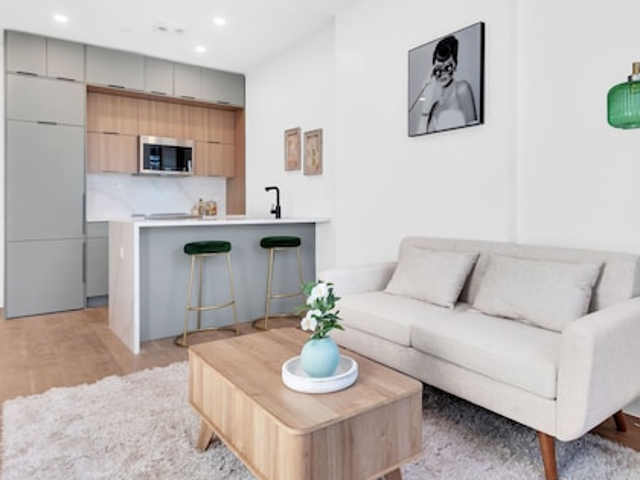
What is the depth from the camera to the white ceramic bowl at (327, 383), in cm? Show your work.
Opposite edges: (281, 376), (358, 374)
True size across the view ~ 26.9 cm
Size in the image = sqrt((358 - 281)**2 + (376 - 374)**2) = 77 px
Focal length ~ 470 px
Depth = focal length * true size / size in the image = 470 * 26.9 / 77 = 164.2 cm
